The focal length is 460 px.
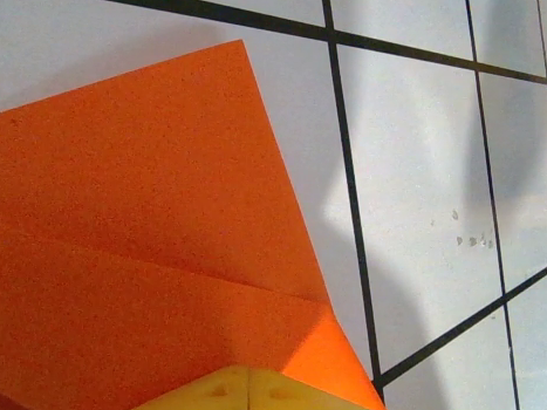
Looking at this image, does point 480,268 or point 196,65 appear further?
point 480,268

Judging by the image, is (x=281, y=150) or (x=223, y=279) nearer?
(x=223, y=279)

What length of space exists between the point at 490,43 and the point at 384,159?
0.367 ft

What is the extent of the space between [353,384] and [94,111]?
0.09 m

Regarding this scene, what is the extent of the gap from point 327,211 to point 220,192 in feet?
0.13

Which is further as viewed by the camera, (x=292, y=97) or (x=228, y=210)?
(x=292, y=97)

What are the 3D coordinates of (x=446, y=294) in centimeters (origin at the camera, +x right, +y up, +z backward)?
(6.1, -3.2, -16.8)

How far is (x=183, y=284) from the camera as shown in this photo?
84 mm

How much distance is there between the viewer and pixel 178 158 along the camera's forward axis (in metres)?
0.09

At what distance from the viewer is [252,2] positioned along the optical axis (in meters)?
0.11

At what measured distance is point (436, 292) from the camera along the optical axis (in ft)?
0.54

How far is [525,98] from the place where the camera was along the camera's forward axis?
0.807 ft

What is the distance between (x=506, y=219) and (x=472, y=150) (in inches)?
1.64

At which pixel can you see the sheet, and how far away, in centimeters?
(97,233), 7.4 centimeters

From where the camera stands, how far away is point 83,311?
69 millimetres

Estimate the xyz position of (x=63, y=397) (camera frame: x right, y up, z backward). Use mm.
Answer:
(-31, -29, -66)

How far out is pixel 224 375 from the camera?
0.08 m

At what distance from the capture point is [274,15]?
0.12m
